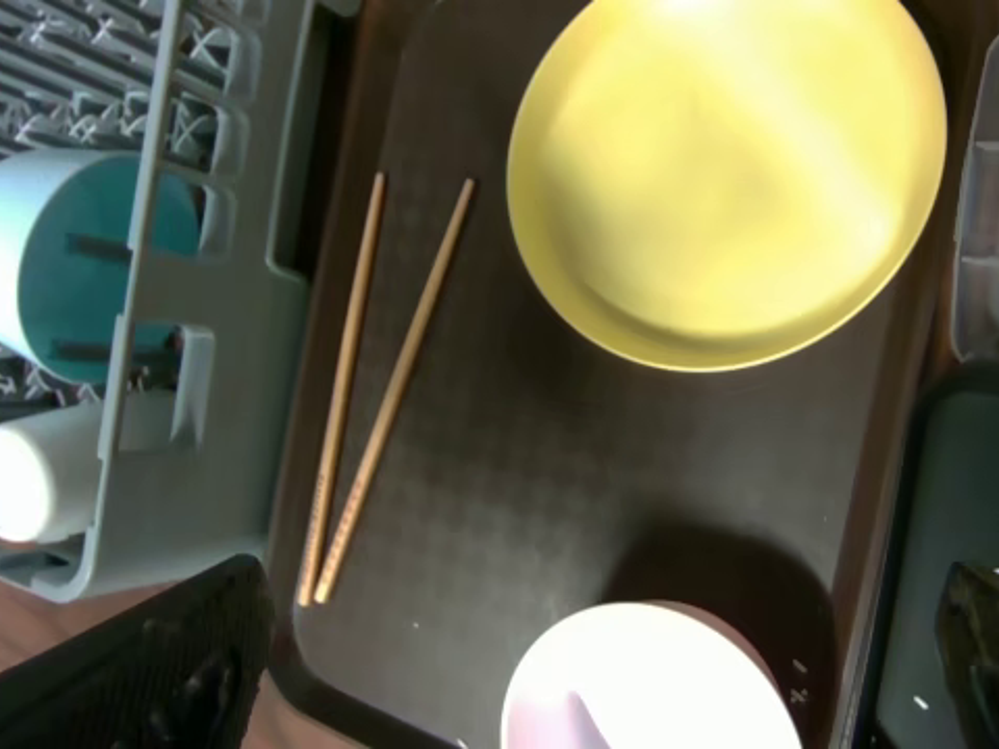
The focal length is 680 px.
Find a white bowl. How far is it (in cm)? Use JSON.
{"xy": [639, 677], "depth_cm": 29.8}
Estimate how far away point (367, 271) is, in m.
0.368
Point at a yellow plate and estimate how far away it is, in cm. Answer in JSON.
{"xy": [729, 142], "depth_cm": 30.0}
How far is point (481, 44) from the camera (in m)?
0.351
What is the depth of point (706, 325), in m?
0.299
